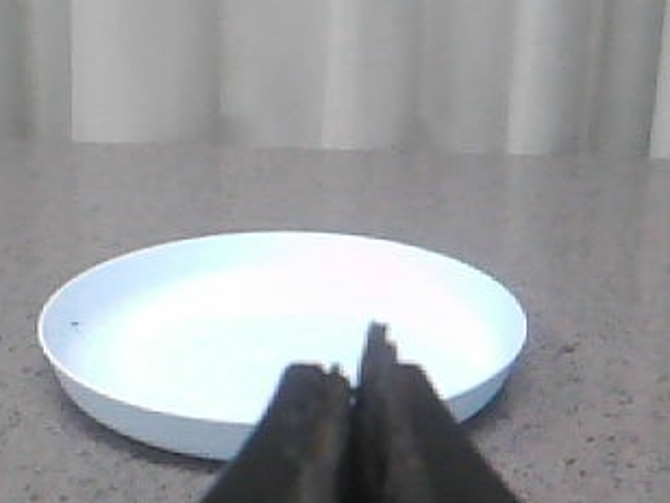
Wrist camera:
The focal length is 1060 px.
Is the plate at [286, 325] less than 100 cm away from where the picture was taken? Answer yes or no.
yes
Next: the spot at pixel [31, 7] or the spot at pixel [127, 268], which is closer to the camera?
the spot at pixel [127, 268]
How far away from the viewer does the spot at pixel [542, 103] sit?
74.2 cm
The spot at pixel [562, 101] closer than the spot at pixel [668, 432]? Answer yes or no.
no
